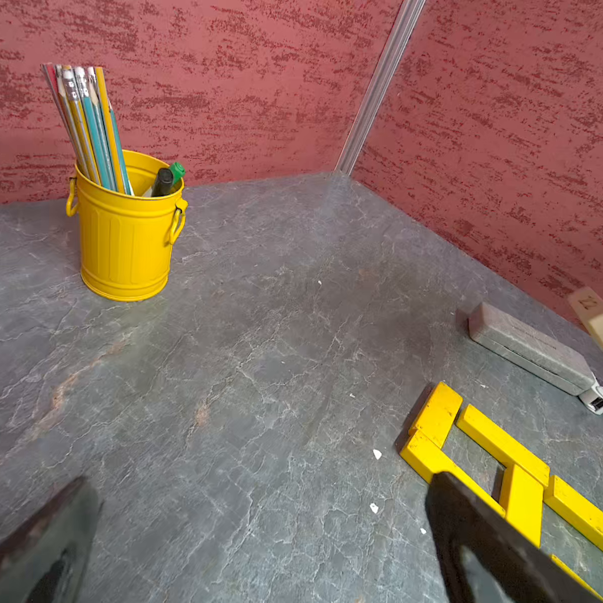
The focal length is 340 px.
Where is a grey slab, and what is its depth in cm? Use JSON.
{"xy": [531, 347], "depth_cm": 48.2}
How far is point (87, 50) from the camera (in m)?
0.390
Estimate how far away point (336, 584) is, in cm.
23.6
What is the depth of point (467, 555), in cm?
8.1
